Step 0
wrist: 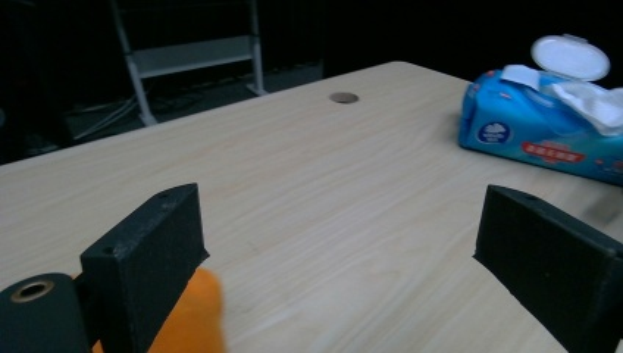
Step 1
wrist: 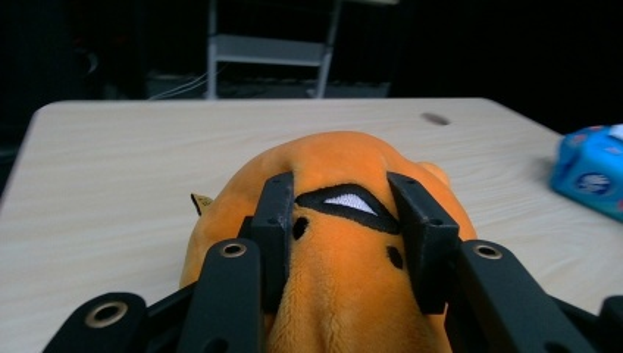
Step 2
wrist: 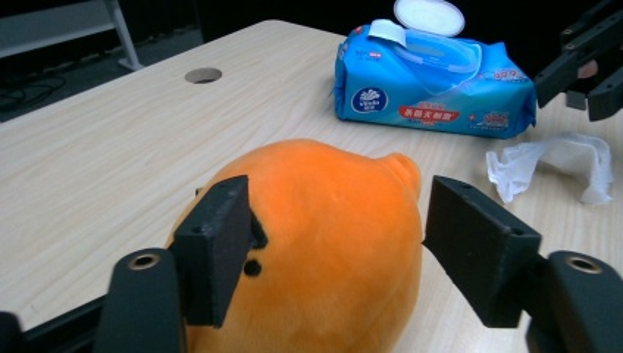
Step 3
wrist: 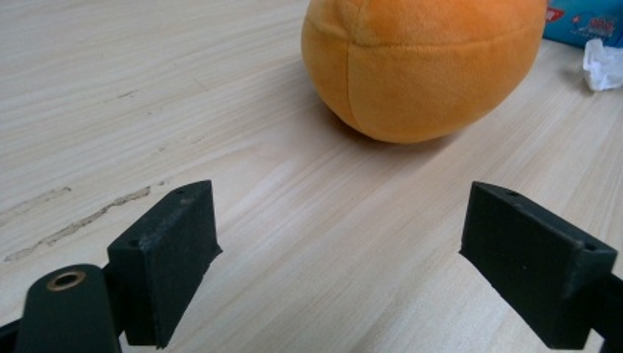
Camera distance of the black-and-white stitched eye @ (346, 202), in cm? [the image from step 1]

9.3

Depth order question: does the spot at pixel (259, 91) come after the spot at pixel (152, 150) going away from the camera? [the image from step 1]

Yes.

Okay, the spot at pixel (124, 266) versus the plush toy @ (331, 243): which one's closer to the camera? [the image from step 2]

spot at pixel (124, 266)

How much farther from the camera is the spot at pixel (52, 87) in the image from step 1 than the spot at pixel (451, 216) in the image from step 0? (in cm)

89.3

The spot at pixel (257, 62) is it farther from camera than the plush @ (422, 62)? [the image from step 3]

Yes.

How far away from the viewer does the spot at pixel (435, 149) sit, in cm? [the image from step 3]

20.7

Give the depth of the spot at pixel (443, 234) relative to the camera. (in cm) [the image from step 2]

9.6

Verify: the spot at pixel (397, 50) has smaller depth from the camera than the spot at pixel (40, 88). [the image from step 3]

Yes.

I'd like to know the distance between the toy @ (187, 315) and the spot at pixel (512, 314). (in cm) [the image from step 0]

22.9

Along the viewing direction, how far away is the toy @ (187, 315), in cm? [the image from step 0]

22.0

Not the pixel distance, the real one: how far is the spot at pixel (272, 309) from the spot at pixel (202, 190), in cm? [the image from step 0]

15.7

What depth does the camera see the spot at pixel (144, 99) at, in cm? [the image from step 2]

38.2

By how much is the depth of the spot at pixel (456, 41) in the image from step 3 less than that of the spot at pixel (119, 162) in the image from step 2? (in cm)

16.7

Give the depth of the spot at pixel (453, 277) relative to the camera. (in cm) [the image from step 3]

15.0

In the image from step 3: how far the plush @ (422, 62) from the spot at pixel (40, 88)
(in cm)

23.3

